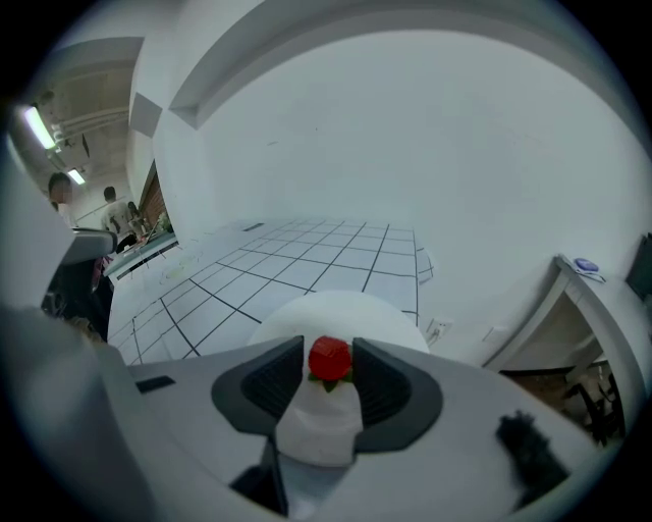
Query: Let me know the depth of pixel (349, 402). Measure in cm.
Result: 8.4 cm
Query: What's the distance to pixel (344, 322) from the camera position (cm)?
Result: 14.3 cm
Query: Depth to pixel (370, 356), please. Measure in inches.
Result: 3.2 in
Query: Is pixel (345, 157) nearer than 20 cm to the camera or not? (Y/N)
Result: N
